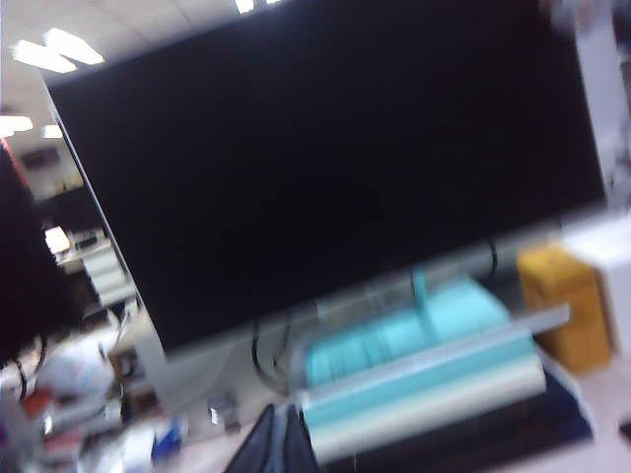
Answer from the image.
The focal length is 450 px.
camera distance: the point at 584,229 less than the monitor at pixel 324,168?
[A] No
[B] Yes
A
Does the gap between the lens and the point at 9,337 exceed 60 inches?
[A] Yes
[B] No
B
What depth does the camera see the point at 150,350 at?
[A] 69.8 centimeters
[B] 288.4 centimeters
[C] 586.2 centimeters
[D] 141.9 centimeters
A
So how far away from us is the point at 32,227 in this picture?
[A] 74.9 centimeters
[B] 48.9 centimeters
A
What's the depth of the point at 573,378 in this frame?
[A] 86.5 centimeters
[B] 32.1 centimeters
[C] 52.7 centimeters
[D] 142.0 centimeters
C
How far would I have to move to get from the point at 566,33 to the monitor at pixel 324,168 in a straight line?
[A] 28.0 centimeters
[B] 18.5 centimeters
A
